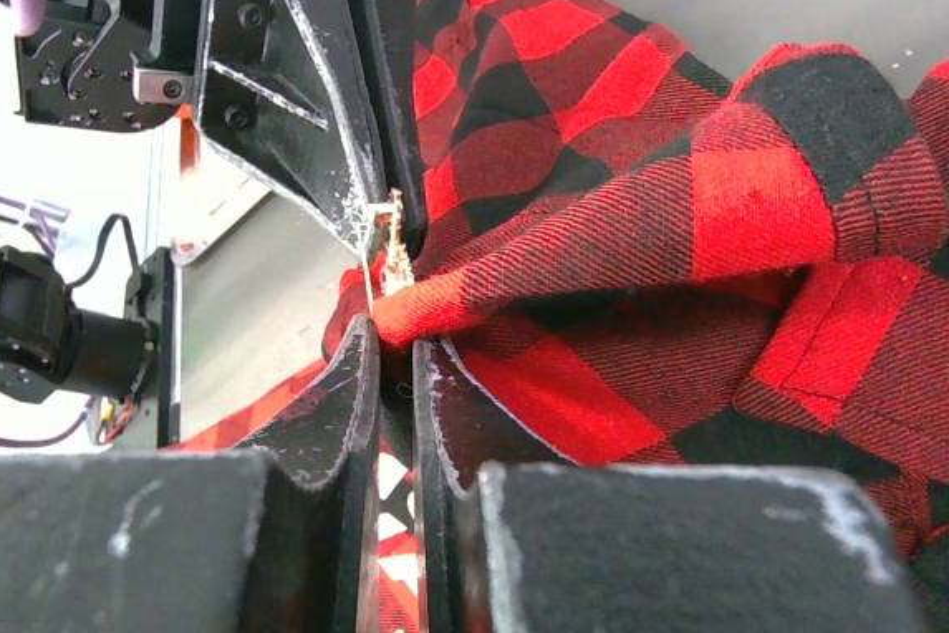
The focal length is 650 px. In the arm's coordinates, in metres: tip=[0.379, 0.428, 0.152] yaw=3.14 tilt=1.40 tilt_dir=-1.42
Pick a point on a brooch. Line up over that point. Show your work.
Brooch: at (393, 247)
Where the gripper would land: (529, 376)
Error right in the image ≈ 0.005 m, ignoring height (the point only appears left of the landing spot because of the viewpoint)
Error up in the image ≈ 0.016 m
Image right, in the arm's axes = (cos(yaw), sin(yaw)) = (cos(3.14), sin(3.14)) = (-1.000, 0.002)
Image up, in the arm's axes = (-sin(yaw), cos(yaw)) = (-0.002, -1.000)
Move = error right × image right + error up × image up = 0.005 × (-1.000, 0.002) + 0.016 × (-0.002, -1.000) = (-0.005, -0.016) m
Target = tip + move = (0.379, 0.428) + (-0.005, -0.016) = (0.374, 0.412) m
Length of the move = √((-0.005)² + (-0.016)²) = 0.017 m
Lined up before the move (within 0.02 m)? 0.017 < 0.02, so yes
